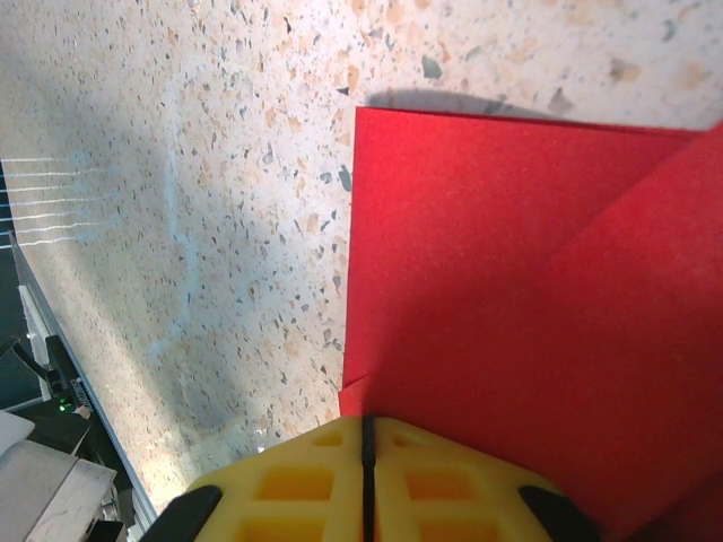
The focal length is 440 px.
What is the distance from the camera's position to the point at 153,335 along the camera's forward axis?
0.201 meters

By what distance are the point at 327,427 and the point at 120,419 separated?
27.4cm

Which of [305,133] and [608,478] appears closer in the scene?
[608,478]

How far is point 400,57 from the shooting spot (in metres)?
0.071

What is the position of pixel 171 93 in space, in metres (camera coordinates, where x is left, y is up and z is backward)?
(0.059, 0.056, -0.134)

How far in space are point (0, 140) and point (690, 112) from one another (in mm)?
564

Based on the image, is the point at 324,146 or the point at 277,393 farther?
the point at 277,393

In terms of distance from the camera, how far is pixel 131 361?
24.0 cm

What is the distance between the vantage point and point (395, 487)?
0.063m

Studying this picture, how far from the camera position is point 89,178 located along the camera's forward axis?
0.733 feet

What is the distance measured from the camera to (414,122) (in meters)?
0.069

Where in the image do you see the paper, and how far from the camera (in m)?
(508, 282), 0.062 m

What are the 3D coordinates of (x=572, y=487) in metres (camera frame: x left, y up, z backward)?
(-0.029, -0.030, -0.062)

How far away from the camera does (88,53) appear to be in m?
0.183

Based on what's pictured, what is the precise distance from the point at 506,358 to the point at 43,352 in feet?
1.942

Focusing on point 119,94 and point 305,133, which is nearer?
point 305,133

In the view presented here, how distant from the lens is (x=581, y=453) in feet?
0.196

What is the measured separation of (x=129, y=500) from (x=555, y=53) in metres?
0.387
